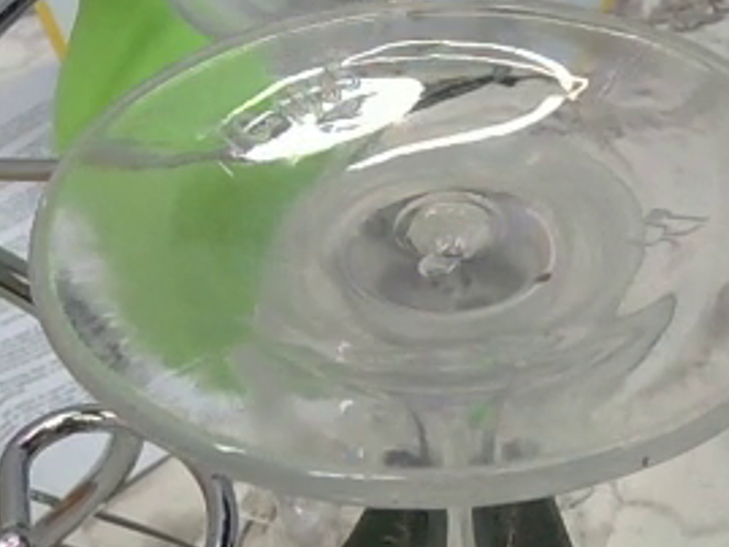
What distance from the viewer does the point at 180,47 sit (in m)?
0.287

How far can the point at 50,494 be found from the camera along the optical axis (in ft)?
1.681

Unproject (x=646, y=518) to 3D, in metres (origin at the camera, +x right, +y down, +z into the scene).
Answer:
(0.135, 0.118, 0.490)

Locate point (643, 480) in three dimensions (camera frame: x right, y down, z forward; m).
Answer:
(0.137, 0.102, 0.504)

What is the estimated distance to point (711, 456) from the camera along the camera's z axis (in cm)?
51.0

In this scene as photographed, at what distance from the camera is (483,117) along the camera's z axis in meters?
0.106

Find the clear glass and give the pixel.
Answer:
(448, 242)

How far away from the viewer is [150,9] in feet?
0.939

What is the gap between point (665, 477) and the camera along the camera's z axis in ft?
1.656

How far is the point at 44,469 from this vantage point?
52.6cm

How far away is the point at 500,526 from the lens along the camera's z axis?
115mm
